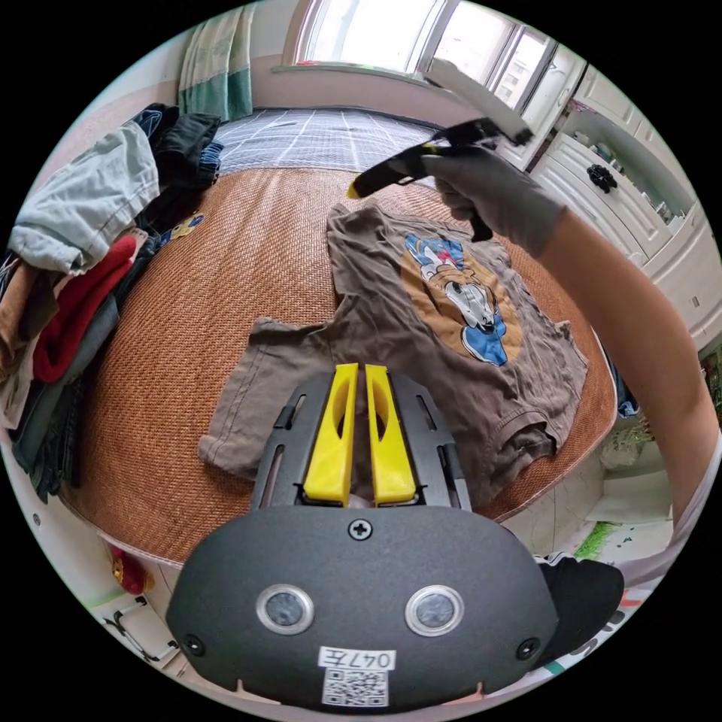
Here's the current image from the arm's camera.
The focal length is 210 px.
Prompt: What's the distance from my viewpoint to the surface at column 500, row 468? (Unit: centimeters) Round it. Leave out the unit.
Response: 62

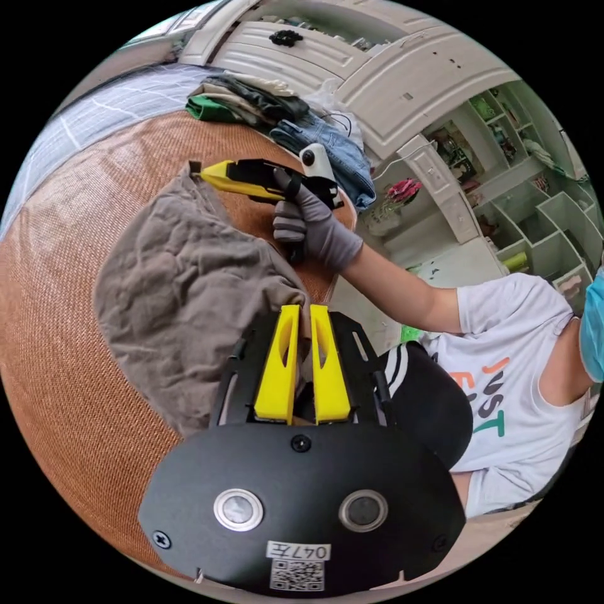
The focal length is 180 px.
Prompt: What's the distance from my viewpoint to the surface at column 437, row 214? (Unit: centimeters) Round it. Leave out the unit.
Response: 357

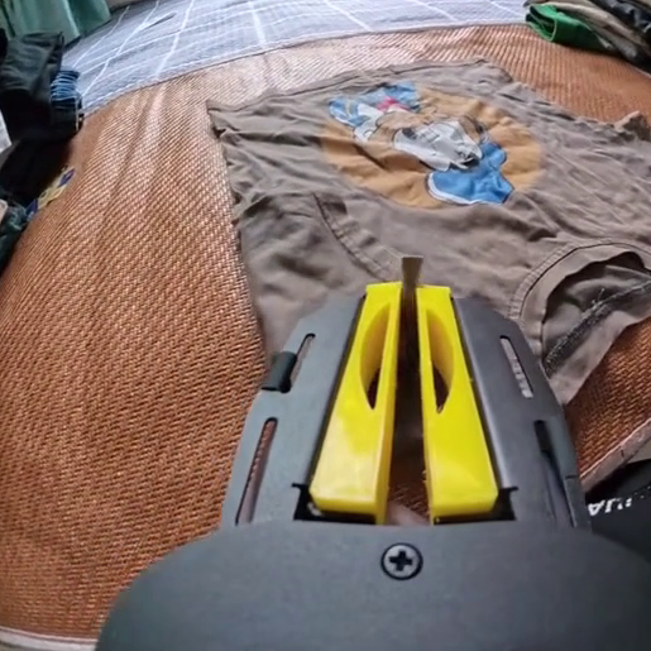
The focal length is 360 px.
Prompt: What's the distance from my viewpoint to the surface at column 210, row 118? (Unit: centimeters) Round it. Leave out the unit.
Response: 125

